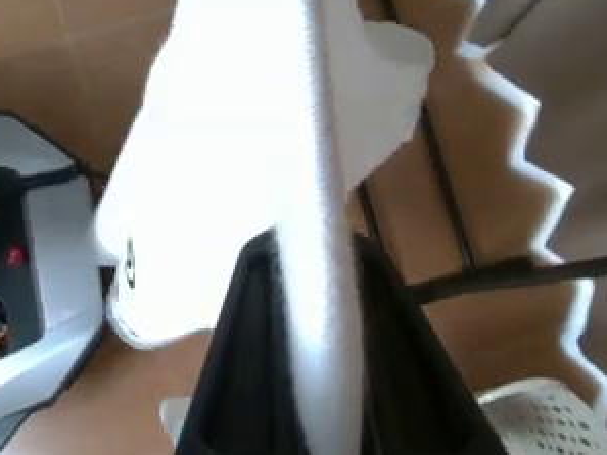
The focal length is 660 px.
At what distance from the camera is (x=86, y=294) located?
1022 millimetres

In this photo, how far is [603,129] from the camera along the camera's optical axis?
1.184m

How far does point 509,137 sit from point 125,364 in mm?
956

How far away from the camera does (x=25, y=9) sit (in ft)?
4.080

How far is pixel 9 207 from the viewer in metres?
1.029

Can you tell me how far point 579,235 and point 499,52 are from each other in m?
0.416

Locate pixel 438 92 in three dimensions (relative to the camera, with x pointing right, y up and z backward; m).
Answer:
(0.288, 0.291, -1.484)

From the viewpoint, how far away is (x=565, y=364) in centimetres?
140.7

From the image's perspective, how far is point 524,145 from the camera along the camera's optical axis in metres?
1.501

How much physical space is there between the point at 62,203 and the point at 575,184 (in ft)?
3.206

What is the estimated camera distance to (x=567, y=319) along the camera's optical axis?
1.413 meters

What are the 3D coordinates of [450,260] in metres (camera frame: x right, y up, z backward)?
(0.315, -0.073, -1.461)

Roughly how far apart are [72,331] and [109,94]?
1.585 feet

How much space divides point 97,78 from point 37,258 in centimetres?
40.5

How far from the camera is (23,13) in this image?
1242 millimetres

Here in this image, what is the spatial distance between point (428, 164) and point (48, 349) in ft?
2.927

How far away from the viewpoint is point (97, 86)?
1247 mm

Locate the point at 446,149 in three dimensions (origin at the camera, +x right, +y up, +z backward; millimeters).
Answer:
(309, 168, -1491)
